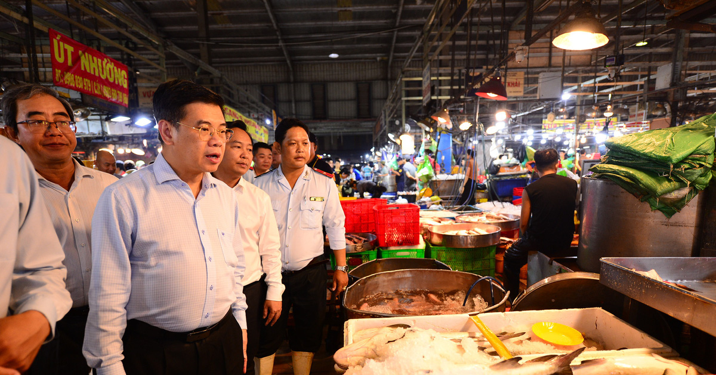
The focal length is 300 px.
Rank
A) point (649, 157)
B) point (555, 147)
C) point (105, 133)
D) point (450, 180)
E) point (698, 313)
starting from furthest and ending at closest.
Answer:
point (555, 147)
point (105, 133)
point (450, 180)
point (649, 157)
point (698, 313)

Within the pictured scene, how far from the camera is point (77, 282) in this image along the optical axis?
6.09ft

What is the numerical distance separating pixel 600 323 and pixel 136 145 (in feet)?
80.0

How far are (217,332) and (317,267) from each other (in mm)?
1330

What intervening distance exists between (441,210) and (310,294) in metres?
4.81

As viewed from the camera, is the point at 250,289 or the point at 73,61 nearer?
the point at 250,289

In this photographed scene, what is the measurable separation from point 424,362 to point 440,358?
3.7 inches

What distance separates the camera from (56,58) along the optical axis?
4086mm

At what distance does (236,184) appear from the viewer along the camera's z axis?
2.41 meters

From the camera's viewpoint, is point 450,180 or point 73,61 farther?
point 450,180

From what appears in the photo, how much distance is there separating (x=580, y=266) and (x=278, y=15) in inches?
522

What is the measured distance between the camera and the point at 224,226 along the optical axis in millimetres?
1655

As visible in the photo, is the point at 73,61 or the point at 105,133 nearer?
the point at 73,61

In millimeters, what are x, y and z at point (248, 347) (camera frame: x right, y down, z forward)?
(-836, 1224, 2270)

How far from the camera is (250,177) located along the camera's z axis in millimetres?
4629

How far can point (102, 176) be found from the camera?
7.25 feet

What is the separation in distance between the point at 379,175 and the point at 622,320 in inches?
521

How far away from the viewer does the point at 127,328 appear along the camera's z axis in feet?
4.62

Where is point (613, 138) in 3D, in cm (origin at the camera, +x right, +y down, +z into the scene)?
(198, -38, 231)

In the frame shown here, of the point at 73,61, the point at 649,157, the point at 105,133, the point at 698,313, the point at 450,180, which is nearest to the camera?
the point at 698,313

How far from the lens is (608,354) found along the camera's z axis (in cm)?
142

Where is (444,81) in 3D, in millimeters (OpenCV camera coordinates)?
(3910, -4770, 13383)

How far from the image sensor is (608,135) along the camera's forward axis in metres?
16.2
